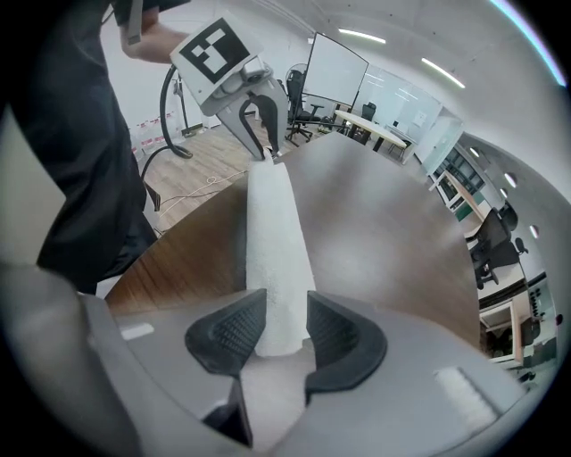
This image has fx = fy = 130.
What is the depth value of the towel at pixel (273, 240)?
14 centimetres
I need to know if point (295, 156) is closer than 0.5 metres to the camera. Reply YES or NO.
YES
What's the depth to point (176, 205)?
103 centimetres
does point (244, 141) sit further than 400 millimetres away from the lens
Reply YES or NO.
NO
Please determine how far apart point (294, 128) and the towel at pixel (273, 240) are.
268 centimetres
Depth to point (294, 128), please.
214 centimetres
